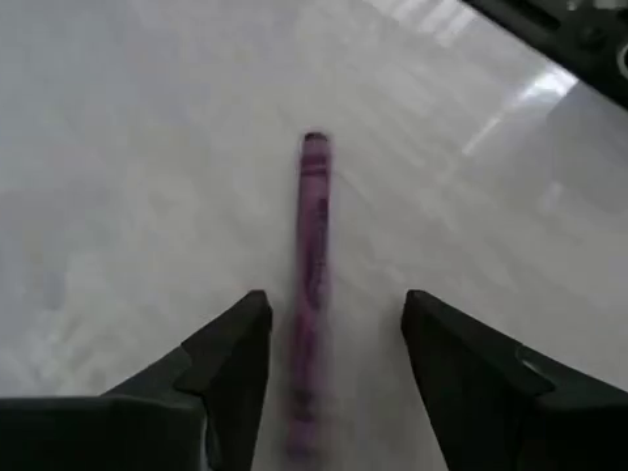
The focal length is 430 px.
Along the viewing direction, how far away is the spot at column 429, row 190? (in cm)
12.7 cm
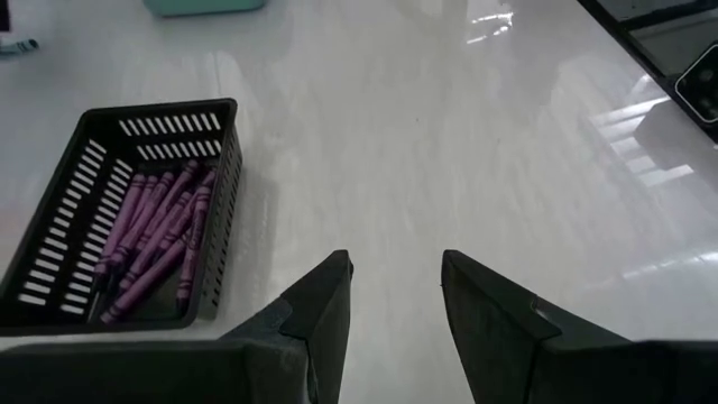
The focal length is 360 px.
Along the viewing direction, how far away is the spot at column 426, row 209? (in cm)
26.3 cm
